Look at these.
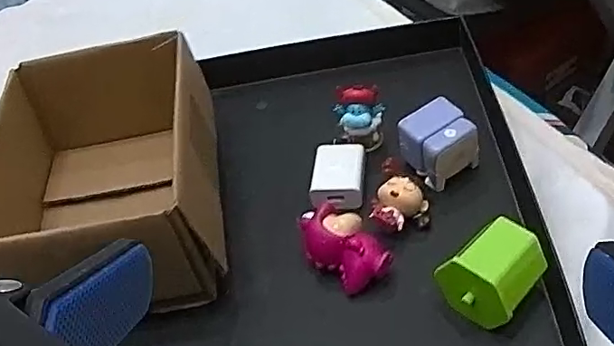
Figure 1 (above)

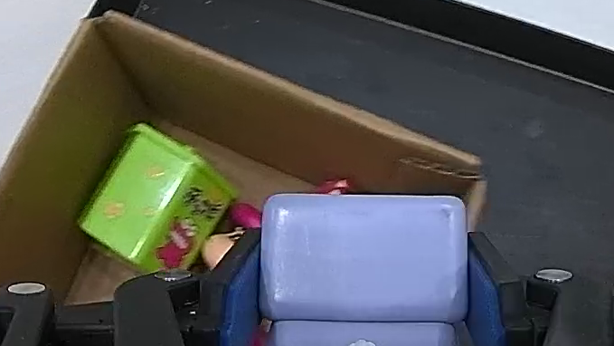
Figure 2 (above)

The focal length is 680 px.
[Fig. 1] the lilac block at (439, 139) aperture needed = 56 mm
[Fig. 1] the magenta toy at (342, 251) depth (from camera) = 431 mm
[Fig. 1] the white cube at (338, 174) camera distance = 487 mm
